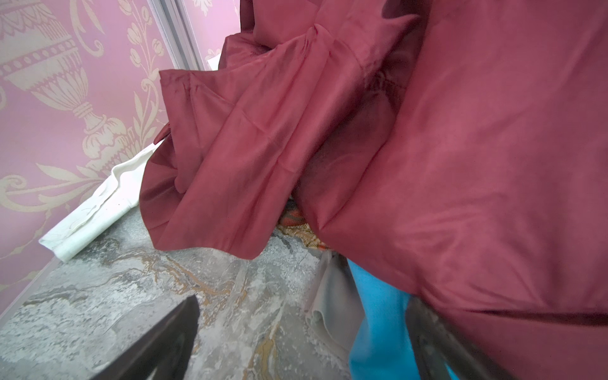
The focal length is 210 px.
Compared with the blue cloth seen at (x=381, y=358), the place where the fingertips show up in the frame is higher.
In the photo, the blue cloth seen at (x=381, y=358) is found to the right of the gripper.
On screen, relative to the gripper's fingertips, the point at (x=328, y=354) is lower.
